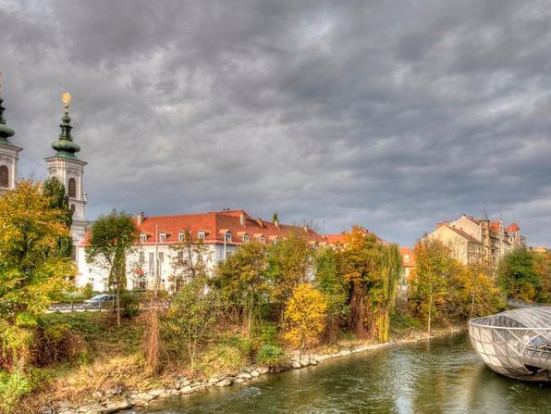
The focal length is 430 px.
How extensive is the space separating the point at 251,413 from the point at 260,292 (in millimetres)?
13706

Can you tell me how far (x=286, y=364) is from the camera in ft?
90.5

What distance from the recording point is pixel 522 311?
83.9ft

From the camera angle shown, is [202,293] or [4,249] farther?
[202,293]

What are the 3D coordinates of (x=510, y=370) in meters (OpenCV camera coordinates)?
(13.28, 9.19, 21.04)

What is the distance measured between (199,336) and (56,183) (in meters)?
22.9

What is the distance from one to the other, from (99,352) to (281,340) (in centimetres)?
1189

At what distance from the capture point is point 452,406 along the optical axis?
17.9 meters

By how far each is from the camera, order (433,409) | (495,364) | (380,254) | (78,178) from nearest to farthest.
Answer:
(433,409) < (495,364) < (380,254) < (78,178)

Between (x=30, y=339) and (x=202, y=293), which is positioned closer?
(x=30, y=339)

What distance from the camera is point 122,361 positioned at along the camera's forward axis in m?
24.6

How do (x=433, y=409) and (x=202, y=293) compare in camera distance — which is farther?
(x=202, y=293)

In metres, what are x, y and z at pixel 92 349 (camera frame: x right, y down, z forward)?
(-9.95, 8.32, 25.88)

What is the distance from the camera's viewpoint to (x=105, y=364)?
952 inches

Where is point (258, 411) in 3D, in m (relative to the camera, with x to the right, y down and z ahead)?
(-0.69, 9.43, 18.98)

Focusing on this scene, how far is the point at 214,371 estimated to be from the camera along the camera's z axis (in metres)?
25.2

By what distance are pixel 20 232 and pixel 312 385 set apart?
15779mm

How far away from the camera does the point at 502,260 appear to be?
201 ft

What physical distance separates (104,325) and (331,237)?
53.1 metres

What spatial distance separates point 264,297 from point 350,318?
8687 millimetres

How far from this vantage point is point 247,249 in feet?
105

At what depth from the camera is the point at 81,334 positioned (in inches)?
1058

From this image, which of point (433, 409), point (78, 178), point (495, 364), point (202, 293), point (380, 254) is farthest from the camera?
point (78, 178)
